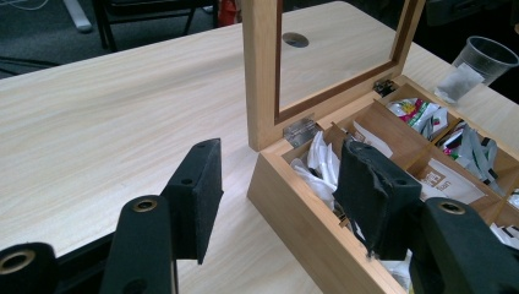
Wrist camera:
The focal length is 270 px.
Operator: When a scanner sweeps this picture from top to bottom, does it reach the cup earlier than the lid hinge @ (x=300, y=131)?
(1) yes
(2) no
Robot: 1
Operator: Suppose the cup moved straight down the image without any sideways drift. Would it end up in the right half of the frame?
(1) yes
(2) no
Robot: 1
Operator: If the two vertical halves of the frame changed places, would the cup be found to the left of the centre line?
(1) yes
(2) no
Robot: 1
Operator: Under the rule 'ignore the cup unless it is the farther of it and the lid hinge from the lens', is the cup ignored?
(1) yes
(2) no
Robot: 2
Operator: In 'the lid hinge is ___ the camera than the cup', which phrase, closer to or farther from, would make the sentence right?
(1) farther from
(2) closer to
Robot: 2
